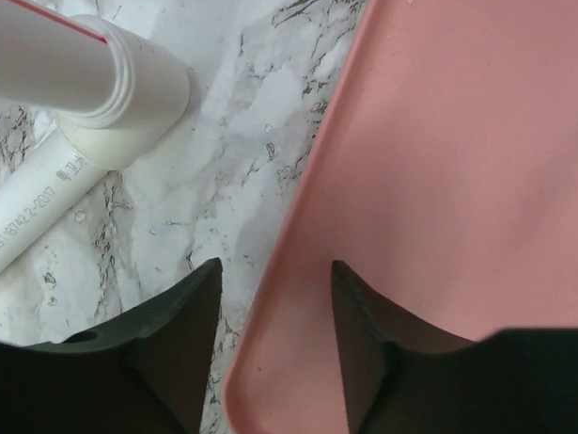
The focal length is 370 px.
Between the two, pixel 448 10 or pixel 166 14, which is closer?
pixel 448 10

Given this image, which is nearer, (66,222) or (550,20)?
(550,20)

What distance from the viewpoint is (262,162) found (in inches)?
6.20

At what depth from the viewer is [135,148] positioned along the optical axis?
0.483ft

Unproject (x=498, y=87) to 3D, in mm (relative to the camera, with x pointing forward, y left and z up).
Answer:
(131, -75, 47)

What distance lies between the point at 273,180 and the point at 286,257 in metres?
0.033

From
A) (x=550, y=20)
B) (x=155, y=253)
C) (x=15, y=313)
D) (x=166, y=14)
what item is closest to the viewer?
(x=550, y=20)

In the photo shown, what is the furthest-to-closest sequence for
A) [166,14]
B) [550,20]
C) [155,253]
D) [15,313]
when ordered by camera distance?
1. [15,313]
2. [155,253]
3. [166,14]
4. [550,20]

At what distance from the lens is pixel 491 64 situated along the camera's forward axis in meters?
0.130

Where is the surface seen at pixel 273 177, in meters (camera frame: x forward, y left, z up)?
(0.158, 0.007, 0.017)

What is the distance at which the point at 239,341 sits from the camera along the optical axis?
16.3 centimetres

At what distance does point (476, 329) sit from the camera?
0.149m

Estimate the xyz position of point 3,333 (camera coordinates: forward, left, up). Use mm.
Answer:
(206, 161, -66)

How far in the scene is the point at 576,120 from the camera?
0.421ft

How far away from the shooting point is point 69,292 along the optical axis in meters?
0.191

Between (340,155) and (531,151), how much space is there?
70mm

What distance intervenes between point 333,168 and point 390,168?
0.022 metres

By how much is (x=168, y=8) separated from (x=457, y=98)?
121 mm

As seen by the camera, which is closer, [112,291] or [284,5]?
[284,5]

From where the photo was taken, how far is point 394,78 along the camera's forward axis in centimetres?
13.7

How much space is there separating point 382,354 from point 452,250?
96 mm

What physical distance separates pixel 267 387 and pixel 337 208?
0.093m

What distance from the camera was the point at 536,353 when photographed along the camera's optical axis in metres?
0.033
